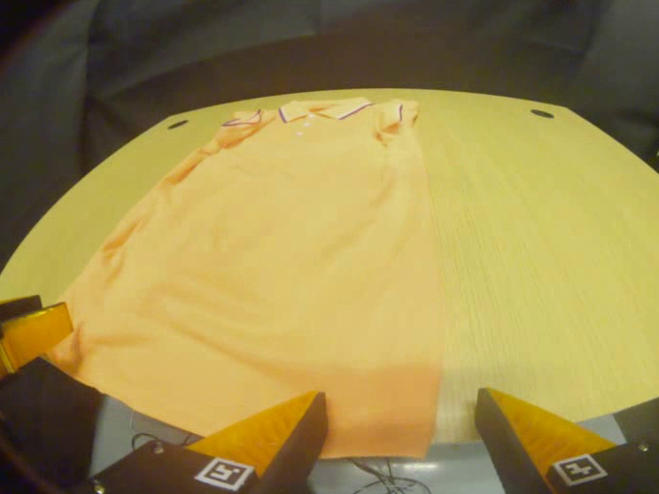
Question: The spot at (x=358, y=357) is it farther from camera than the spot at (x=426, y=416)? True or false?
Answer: true

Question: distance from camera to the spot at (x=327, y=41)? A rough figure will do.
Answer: around 568 mm

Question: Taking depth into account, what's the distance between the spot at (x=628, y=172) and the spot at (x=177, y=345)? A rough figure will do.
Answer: around 595 mm

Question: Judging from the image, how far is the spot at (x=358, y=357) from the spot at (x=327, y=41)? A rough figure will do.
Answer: around 736 mm

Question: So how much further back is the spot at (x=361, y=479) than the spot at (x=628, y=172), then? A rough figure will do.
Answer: around 355 mm

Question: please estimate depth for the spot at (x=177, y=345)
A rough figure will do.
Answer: around 184 mm

